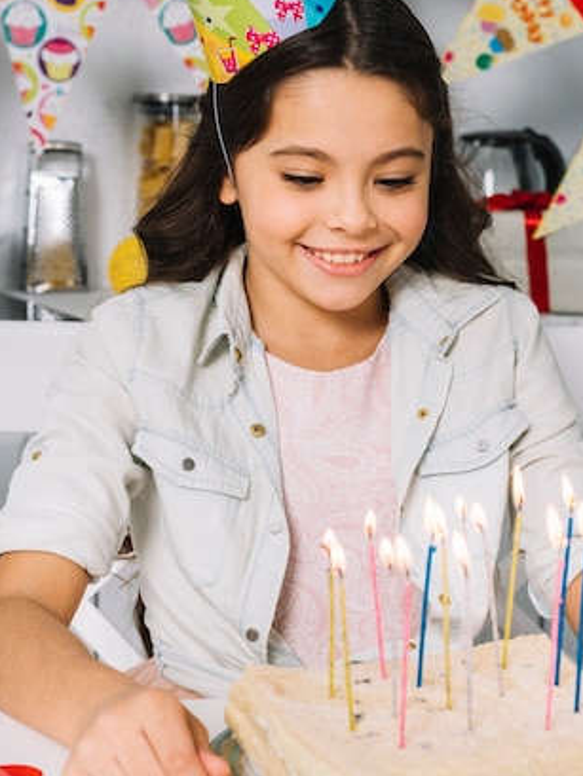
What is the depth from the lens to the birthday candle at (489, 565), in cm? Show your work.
Edges: (472, 504), (502, 690)
Physical size across the view ≈ 10.4 cm
Apparent size = sqrt((502 - 472)^2 + (690 - 504)^2) = 188 px
Focal length ≈ 1550 px
Distance = focal length * physical size / apparent size = 1550 * 10.4 / 188 = 85.7 cm
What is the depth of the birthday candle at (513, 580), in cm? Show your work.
Edges: (518, 467), (506, 668)
Physical size across the view ≈ 11.7 cm
Apparent size = sqrt((518 - 506)^2 + (668 - 467)^2) = 201 px
Distance = focal length * physical size / apparent size = 1550 * 11.7 / 201 = 90.2 cm
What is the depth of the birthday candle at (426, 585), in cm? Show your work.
Edges: (432, 502), (421, 687)
Physical size across the view ≈ 10.0 cm
Apparent size = sqrt((432 - 421)^2 + (687 - 502)^2) = 185 px
Distance = focal length * physical size / apparent size = 1550 * 10.0 / 185 = 83.8 cm
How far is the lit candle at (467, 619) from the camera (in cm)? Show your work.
Edges: (457, 530), (472, 730)
Physical size across the view ≈ 10.5 cm
Apparent size = sqrt((472 - 457)^2 + (730 - 530)^2) = 201 px
Distance = focal length * physical size / apparent size = 1550 * 10.5 / 201 = 81.0 cm
